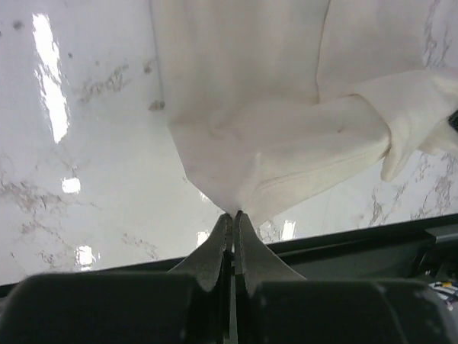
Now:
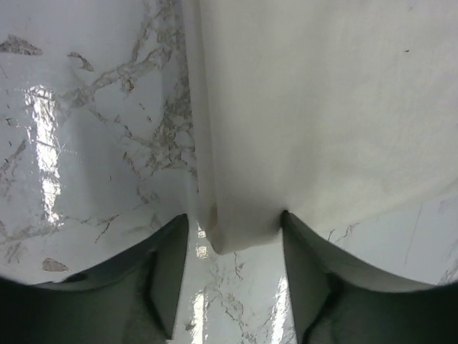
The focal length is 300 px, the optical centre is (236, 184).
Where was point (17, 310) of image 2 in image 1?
on the gripper
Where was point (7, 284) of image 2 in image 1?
on the gripper
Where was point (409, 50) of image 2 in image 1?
out of view
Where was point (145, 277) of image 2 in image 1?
on the gripper
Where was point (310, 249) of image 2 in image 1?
on the gripper
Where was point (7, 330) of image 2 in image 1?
on the gripper
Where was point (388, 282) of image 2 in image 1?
on the gripper
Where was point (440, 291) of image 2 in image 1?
on the gripper
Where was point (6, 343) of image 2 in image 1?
on the gripper
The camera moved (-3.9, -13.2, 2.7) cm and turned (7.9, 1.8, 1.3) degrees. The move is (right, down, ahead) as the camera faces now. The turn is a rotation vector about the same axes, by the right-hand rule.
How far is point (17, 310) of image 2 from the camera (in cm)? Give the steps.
In image 1: it moves with the camera, so can't triangulate
Estimated depth: about 4.0 cm
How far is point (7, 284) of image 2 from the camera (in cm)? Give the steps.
In image 1: it moves with the camera, so can't triangulate
Estimated depth: about 3.9 cm
